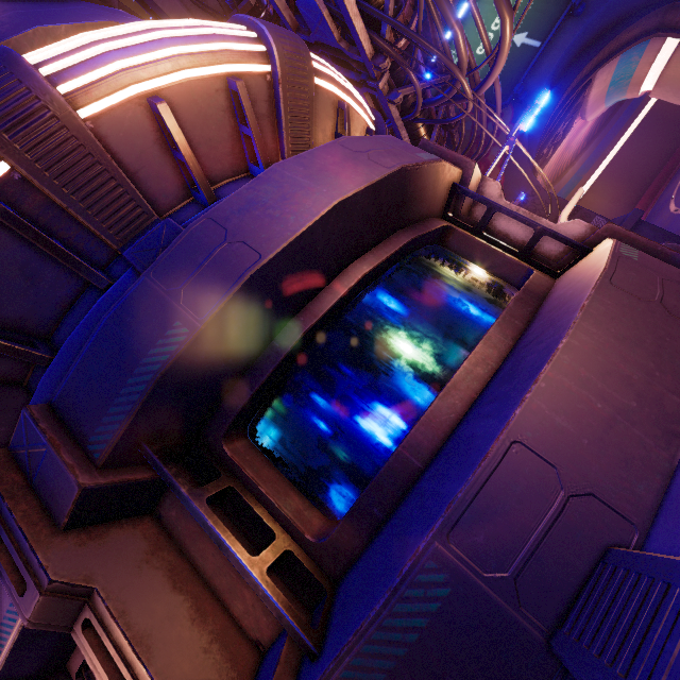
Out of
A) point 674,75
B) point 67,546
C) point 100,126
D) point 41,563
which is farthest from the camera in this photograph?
point 674,75

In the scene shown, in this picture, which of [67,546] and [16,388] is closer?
[67,546]

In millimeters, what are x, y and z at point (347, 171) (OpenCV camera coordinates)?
(63, -1331, 2688)

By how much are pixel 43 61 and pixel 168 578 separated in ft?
11.8

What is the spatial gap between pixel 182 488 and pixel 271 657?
1.07 meters

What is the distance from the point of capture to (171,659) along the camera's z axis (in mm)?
1848

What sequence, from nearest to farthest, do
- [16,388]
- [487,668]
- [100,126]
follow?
[487,668]
[100,126]
[16,388]

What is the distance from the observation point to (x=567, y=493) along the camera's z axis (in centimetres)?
151

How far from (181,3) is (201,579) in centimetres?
1087

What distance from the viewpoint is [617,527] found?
4.74ft

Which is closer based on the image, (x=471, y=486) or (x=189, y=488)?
(x=471, y=486)

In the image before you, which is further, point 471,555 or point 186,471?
point 186,471

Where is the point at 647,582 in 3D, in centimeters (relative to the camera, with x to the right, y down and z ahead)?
(103, 81, 114)

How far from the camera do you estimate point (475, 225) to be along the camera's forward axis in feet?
13.2

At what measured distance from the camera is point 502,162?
20875 millimetres

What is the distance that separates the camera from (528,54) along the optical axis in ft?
64.8

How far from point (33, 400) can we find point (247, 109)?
2.97 metres

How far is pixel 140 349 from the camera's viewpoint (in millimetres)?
2146

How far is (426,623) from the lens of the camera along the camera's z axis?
146cm

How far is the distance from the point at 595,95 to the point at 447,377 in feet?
124

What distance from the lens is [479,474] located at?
1.58 meters

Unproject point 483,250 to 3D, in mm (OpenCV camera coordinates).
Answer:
(1554, -969, 3670)

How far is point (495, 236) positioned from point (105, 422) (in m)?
4.12
